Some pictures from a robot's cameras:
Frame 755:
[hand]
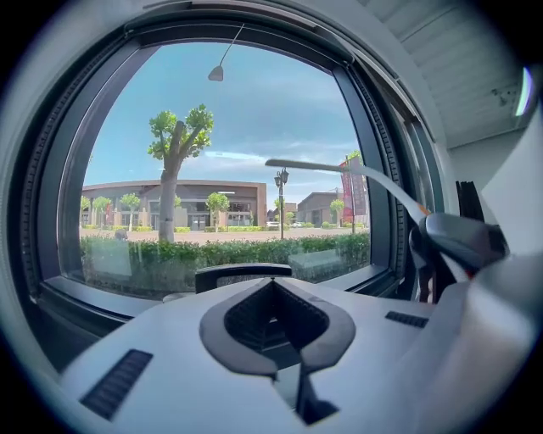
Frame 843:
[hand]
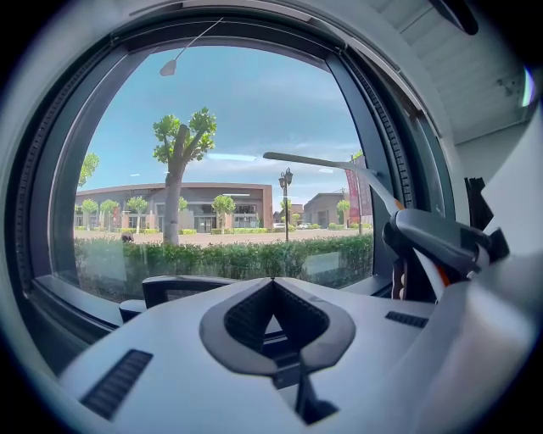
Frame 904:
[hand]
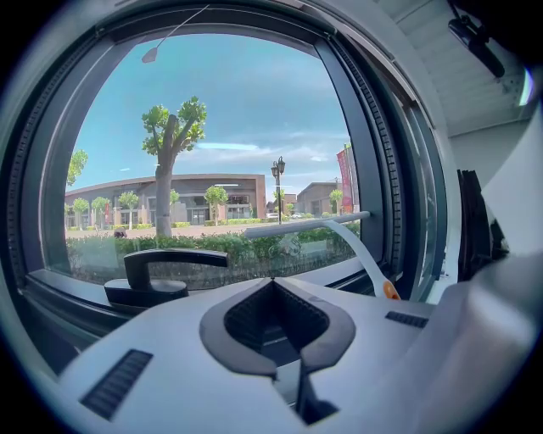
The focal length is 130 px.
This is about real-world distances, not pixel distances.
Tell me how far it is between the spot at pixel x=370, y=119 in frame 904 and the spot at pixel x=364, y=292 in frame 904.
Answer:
Roughly 0.334 m
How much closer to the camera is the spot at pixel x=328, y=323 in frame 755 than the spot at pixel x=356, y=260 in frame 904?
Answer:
0.175 m
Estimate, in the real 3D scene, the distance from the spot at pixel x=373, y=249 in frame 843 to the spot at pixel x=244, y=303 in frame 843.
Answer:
Roughly 0.299 m
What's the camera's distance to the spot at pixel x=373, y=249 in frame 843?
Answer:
Roughly 0.238 m
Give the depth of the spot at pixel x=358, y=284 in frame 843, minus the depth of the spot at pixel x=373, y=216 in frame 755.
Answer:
-0.087 m
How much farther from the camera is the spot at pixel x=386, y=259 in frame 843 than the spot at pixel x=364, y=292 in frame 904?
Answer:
0.057 m
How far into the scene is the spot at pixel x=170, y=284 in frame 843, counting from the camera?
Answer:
Roughly 0.109 m
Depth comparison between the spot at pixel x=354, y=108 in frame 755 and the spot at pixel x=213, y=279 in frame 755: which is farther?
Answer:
The spot at pixel x=354, y=108 in frame 755
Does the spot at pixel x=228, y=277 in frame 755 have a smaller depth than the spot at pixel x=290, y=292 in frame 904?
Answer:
Nope
